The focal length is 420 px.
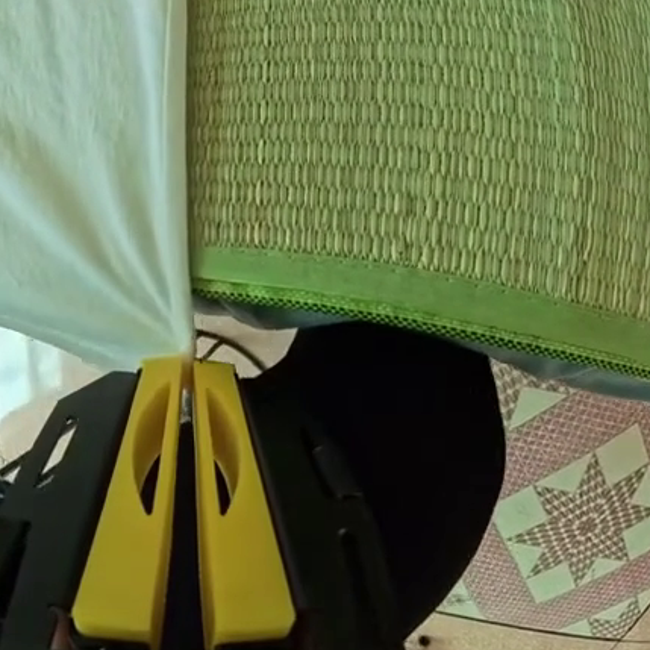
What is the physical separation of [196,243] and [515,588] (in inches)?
39.85

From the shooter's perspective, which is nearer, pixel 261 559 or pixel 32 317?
pixel 261 559

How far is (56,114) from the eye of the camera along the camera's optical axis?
15.9cm

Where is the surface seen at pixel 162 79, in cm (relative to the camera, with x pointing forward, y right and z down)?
(14.6, -5.7, -9.9)

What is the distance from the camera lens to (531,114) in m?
0.129

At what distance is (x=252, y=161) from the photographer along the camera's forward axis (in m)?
0.151

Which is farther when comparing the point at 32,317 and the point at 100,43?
the point at 32,317

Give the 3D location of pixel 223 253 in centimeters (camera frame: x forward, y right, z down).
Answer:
(15.9, -3.8, -2.8)

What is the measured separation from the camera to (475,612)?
0.851m

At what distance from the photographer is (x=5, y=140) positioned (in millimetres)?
165

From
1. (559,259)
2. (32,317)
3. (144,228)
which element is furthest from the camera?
(32,317)

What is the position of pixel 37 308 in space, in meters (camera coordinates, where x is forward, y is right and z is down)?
(0.180, -0.143, -0.012)

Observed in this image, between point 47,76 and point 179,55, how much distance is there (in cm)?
7.5

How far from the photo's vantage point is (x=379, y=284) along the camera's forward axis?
0.150 metres

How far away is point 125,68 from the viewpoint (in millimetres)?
149

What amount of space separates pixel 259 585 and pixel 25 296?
0.646 feet

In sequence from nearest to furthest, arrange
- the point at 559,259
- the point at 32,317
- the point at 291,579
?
the point at 291,579 < the point at 559,259 < the point at 32,317

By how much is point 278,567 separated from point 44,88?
0.220 meters

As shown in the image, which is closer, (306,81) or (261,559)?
(261,559)

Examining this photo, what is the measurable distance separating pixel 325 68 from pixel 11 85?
0.161 m

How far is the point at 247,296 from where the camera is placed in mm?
163

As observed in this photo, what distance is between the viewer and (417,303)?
148mm

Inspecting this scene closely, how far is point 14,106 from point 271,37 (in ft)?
0.450
